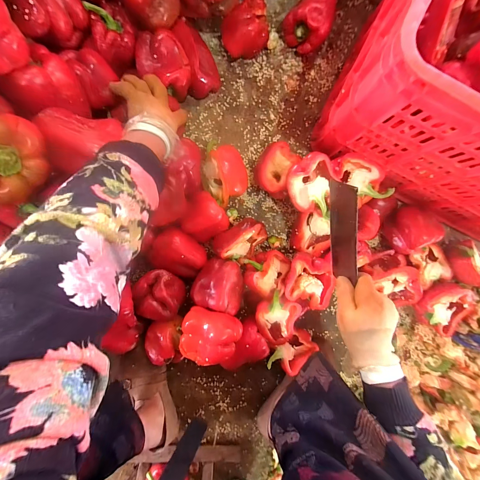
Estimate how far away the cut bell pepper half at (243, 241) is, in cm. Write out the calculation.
Edge pixels: (216, 255), (264, 225)
True span: about 11.8 cm
Span in pixels = sqrt((264 - 216)^2 + (255 - 225)^2) = 57 px
Focal length: about 230 px
Depth = focal length * true span / span in pixels = 230 * 11.8 / 57 = 47.6 cm
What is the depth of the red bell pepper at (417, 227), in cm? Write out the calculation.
Edge pixels: (401, 206), (436, 242)
True span: about 10.7 cm
Span in pixels = sqrt((436 - 401)^2 + (242 - 206)^2) = 50 px
Depth = focal length * true span / span in pixels = 230 * 10.7 / 50 = 49.2 cm
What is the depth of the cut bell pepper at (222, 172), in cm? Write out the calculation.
Edge pixels: (225, 144), (225, 207)
True span: about 12.8 cm
Span in pixels = 207 - 144 = 63 px
Depth = focal length * true span / span in pixels = 230 * 12.8 / 63 = 46.7 cm
